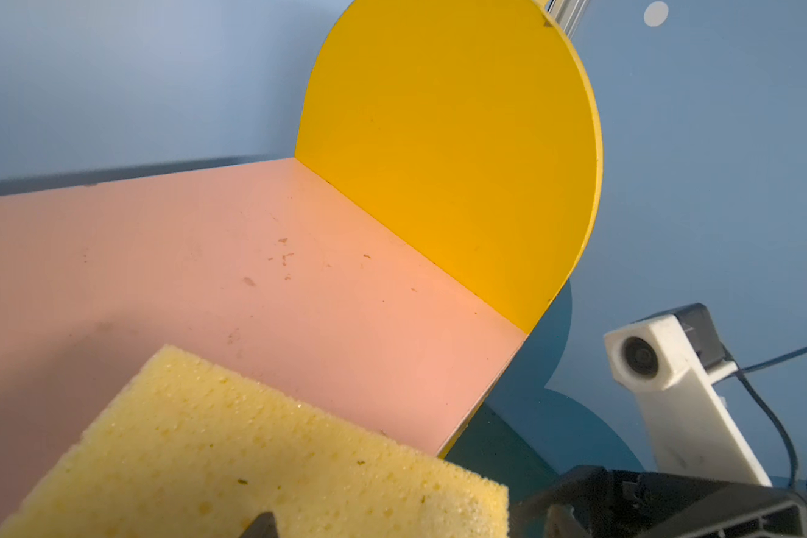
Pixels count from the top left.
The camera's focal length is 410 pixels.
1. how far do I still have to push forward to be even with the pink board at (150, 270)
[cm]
approx. 9.8 cm
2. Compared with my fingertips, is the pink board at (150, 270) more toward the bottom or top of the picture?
top
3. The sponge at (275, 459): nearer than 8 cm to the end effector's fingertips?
yep
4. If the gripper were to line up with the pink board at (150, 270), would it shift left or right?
left
